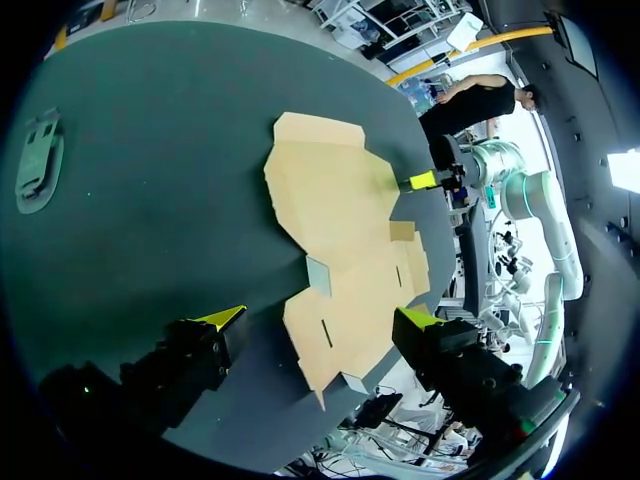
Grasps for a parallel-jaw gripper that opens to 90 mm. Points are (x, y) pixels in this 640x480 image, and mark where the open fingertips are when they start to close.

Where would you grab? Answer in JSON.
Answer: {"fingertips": [[338, 392], [358, 371]]}

